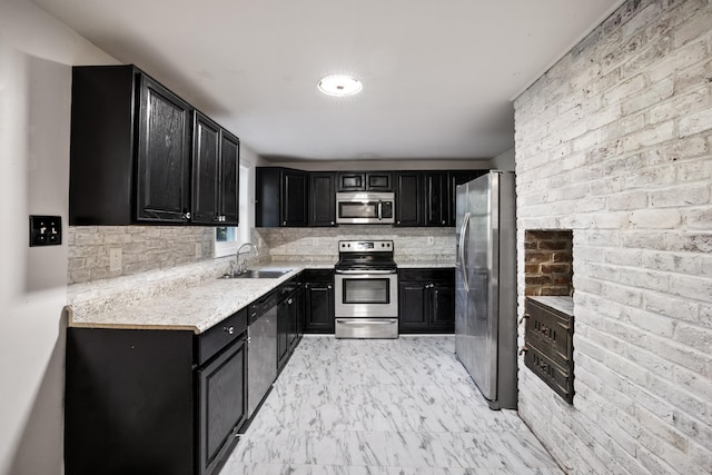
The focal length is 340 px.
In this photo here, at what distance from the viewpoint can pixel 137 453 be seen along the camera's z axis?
1.58 m

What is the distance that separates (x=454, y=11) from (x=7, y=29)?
6.02ft

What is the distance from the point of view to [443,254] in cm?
489

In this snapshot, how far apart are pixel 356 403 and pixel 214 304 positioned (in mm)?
1389

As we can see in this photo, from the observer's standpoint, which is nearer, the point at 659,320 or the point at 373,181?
the point at 659,320

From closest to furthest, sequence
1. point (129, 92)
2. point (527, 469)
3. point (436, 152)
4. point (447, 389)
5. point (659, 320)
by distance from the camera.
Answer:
point (659, 320) < point (129, 92) < point (527, 469) < point (447, 389) < point (436, 152)

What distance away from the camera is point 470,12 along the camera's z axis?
4.97ft

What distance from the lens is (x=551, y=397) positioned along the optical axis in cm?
202

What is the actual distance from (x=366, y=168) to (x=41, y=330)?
13.0 ft

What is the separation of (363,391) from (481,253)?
150 centimetres

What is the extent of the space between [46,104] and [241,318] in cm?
143

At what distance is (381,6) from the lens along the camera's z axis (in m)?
1.47

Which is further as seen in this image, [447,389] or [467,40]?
[447,389]

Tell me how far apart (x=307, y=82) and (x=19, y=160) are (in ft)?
5.03

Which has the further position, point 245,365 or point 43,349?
point 245,365

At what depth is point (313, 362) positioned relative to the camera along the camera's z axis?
11.4 feet

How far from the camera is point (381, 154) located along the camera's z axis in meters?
4.37

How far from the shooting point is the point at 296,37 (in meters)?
1.72

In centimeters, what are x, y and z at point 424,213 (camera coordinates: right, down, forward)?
(93, -33, 459)

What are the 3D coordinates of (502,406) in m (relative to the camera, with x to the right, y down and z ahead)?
(1.11, 1.28, 2.57)

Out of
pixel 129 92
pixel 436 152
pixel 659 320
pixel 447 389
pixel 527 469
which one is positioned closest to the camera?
pixel 659 320

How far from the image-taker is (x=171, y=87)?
7.62 ft

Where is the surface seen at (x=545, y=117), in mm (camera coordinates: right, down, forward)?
(1166, -739, 2082)
